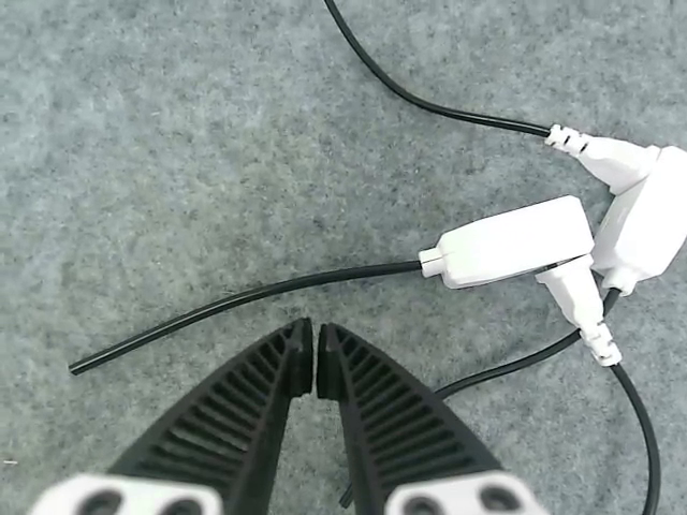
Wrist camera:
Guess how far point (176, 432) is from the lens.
8.8 cm.
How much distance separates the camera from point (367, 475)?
8.2 cm.
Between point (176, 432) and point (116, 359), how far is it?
9.3 cm.
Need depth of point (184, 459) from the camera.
8.2 cm.
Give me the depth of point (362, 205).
18.4 cm.
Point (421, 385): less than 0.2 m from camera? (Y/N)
Y.
